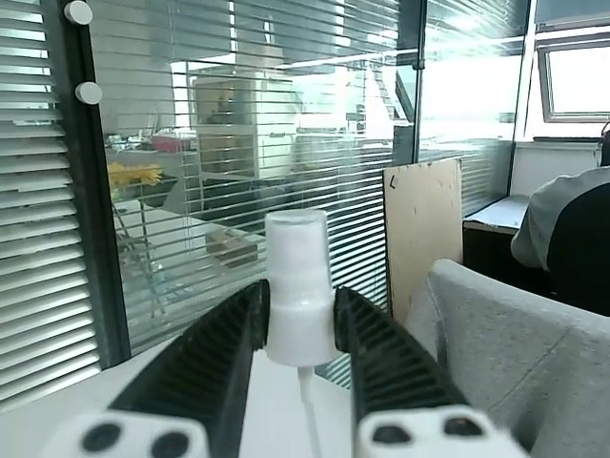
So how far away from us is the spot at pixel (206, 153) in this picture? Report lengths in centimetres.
81.8 cm

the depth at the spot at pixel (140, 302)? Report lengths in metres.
0.738 m

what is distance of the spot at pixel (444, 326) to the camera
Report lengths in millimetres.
552 mm

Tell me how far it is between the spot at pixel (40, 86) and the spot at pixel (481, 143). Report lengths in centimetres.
160.3 cm

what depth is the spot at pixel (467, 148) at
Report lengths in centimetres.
167.4 cm

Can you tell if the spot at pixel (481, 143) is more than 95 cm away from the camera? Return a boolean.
True

